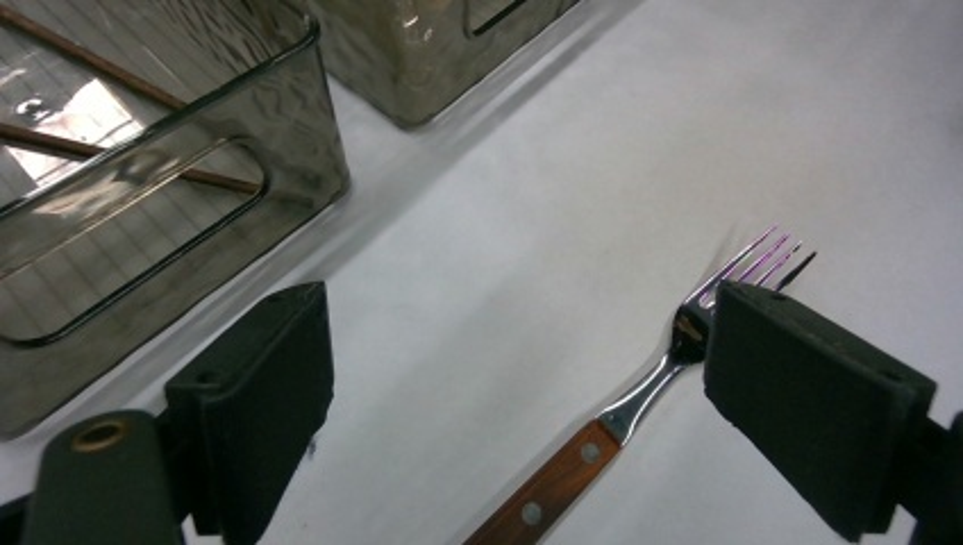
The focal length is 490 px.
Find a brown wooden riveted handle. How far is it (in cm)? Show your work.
Position in the image: (525, 516)
Edge pixels: (529, 478), (563, 512)
Size in pixels = sqrt((563 - 529)**2 + (512 - 478)**2) = 48 px
Real size ~ 1.4 cm
Depth = focal length * real size / size in pixels = 490 * 1.4 / 48 = 14.3 cm
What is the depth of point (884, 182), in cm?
22.7
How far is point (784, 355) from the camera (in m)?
0.076
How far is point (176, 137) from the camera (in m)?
0.127
